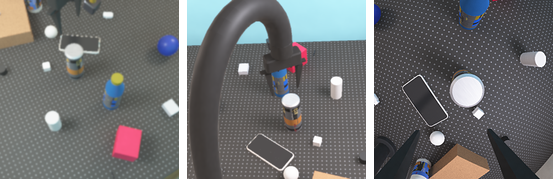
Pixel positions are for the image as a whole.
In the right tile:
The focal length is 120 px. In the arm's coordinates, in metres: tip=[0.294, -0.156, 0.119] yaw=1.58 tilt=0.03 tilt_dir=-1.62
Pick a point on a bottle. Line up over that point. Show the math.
Bottle: at (472, 12)
Spot straight below the gripper: (455, 88)
Offset right in the image: about 0.031 m
Offset up in the image: about 0.154 m
Image right, in the arm's axes = (cos(yaw), sin(yaw)) = (cos(1.58), sin(1.58)) = (-0.009, 1.000)
Image up, in the arm's axes = (-sin(yaw), cos(yaw)) = (-1.000, -0.009)
Move = offset right * image right + offset up * image up = 0.031 * (-0.009, 1.000) + 0.154 * (-1.000, -0.009) = (-0.154, 0.030) m
New position = tip + move = (0.294, -0.156) + (-0.154, 0.030) = (0.140, -0.126) m
Length of the move = sqrt((-0.154)^2 + 0.030^2) = 0.157 m
Lined up already (within 0.02 m)? 0.157 >= 0.02, so no
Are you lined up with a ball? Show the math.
Ball: at (437, 138)
Spot straight below the gripper: (455, 88)
Offset right in the image: about -0.050 m
Offset up in the image: about -0.128 m
Image right, in the arm's axes = (cos(yaw), sin(yaw)) = (cos(1.58), sin(1.58)) = (-0.009, 1.000)
Image up, in the arm's axes = (-sin(yaw), cos(yaw)) = (-1.000, -0.009)
Move = offset right * image right + offset up * image up = -0.050 * (-0.009, 1.000) + (-0.128) * (-1.000, -0.009) = (0.128, -0.049) m
New position = tip + move = (0.294, -0.156) + (0.128, -0.049) = (0.422, -0.205) m
Length of the move = sqrt(0.128^2 + (-0.049)^2) = 0.137 m
Lined up (within 0.02 m)? 0.137 >= 0.02, so no
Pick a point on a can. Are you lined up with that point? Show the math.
Can: at (466, 88)
Spot straight below the gripper: (455, 88)
Offset right in the image: about 0.018 m
Offset up in the image: about 0.030 m
Image right, in the arm's axes = (cos(yaw), sin(yaw)) = (cos(1.58), sin(1.58)) = (-0.009, 1.000)
Image up, in the arm's axes = (-sin(yaw), cos(yaw)) = (-1.000, -0.009)
Move = offset right * image right + offset up * image up = 0.018 * (-0.009, 1.000) + 0.030 * (-1.000, -0.009) = (-0.030, 0.018) m
New position = tip + move = (0.294, -0.156) + (-0.030, 0.018) = (0.264, -0.138) m
Length of the move = sqrt((-0.030)^2 + 0.018^2) = 0.035 m
Lined up (within 0.02 m)? 0.035 >= 0.02, so no
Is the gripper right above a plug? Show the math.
Plug: at (374, 98)
Spot straight below the gripper: (455, 88)
Offset right in the image: about -0.243 m
Offset up in the image: about -0.025 m
Image right, in the arm's axes = (cos(yaw), sin(yaw)) = (cos(1.58), sin(1.58)) = (-0.009, 1.000)
Image up, in the arm's axes = (-sin(yaw), cos(yaw)) = (-1.000, -0.009)
Move = offset right * image right + offset up * image up = -0.243 * (-0.009, 1.000) + (-0.025) * (-1.000, -0.009) = (0.027, -0.243) m
New position = tip + move = (0.294, -0.156) + (0.027, -0.243) = (0.321, -0.399) m
Length of the move = sqrt(0.027^2 + (-0.243)^2) = 0.244 m
Lined up (within 0.02 m)? 0.244 >= 0.02, so no
